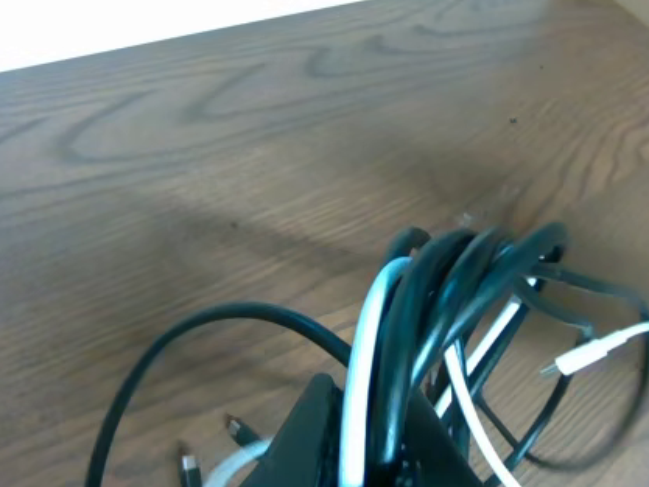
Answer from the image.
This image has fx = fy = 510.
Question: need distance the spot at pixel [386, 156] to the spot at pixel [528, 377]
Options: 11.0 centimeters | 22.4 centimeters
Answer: 22.4 centimeters

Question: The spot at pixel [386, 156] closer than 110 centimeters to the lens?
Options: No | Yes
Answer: Yes

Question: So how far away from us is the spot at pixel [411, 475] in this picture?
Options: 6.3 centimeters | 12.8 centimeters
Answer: 6.3 centimeters

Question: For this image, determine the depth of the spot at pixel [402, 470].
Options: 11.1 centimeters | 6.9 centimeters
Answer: 6.9 centimeters

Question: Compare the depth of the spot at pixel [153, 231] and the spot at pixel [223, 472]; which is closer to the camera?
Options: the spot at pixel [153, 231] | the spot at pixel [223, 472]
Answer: the spot at pixel [223, 472]

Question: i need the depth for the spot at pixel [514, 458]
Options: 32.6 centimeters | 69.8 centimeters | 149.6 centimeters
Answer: 32.6 centimeters

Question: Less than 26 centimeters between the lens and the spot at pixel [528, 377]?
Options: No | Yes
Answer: No

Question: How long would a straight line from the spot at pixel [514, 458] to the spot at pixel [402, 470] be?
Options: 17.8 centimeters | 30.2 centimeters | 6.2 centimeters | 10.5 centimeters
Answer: 30.2 centimeters

